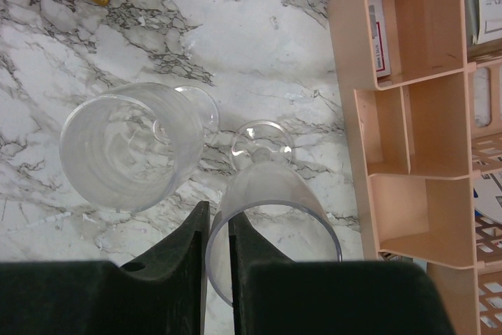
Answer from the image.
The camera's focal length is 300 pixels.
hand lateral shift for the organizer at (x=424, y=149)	0.187 m right
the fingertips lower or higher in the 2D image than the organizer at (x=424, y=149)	lower
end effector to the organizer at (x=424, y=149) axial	0.115 m
